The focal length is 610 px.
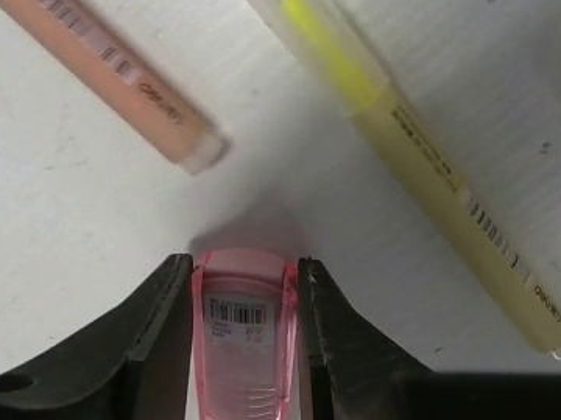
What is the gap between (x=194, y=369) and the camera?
0.546 ft

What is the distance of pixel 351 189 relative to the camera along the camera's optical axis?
0.463 ft

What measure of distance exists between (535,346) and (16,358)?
0.475 ft

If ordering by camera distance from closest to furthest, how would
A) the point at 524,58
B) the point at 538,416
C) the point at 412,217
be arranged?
the point at 538,416 → the point at 524,58 → the point at 412,217

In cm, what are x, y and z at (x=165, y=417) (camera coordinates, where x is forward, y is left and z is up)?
(10.1, 1.9, -3.4)

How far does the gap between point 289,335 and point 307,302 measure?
0.041 m

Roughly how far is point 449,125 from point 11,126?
10.1 centimetres

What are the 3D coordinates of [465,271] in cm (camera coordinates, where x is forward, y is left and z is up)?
(14.8, -4.4, -1.5)

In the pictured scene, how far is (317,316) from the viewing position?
0.339 ft

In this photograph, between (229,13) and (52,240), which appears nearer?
(229,13)

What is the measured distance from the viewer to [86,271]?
0.162 m

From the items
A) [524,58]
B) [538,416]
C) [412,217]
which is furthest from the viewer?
[412,217]

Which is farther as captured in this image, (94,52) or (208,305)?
(208,305)

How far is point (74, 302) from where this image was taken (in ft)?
0.548

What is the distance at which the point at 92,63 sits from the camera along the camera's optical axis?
125 millimetres

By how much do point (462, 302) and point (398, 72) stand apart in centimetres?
6.1

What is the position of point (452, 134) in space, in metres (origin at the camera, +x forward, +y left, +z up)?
(0.132, -0.037, 0.016)

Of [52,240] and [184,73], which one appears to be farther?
[52,240]

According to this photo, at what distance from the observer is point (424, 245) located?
146 mm

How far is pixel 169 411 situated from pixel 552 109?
0.315 feet

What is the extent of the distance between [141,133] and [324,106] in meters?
0.040

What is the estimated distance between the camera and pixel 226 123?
13.7 cm

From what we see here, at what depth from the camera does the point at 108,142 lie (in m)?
0.142
